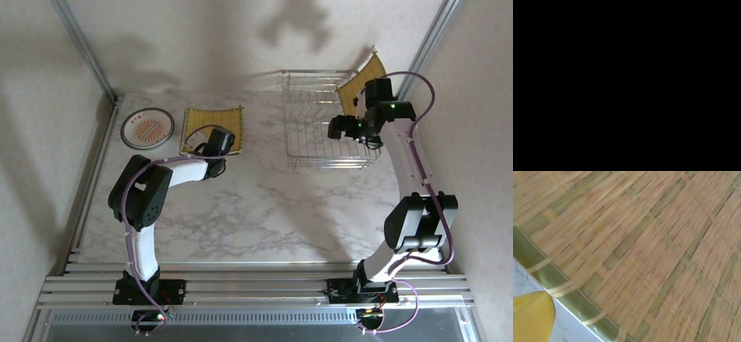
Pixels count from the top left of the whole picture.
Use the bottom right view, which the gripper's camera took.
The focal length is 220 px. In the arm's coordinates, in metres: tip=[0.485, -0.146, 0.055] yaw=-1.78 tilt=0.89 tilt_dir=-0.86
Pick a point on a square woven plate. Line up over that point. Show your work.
Square woven plate: at (657, 214)
Spot straight below the gripper: (633, 300)
Gap right in the image ≈ 0.018 m
Gap up in the image ≈ 0.047 m
Image right, in the arm's axes = (cos(yaw), sin(yaw)) = (cos(-1.78), sin(-1.78)) = (-0.208, -0.978)
Image up, in the arm's axes = (-sin(yaw), cos(yaw)) = (0.978, -0.208)
Move = gap right × image right + gap up × image up = 0.018 × (-0.208, -0.978) + 0.047 × (0.978, -0.208) = (0.042, -0.027) m
Goal = tip + move = (0.485, -0.146) + (0.042, -0.027) = (0.527, -0.173) m
Length of the move = √(0.042² + (-0.027)²) = 0.050 m
Lined up already (within 0.02 m)? 0.050 ≥ 0.02, so no
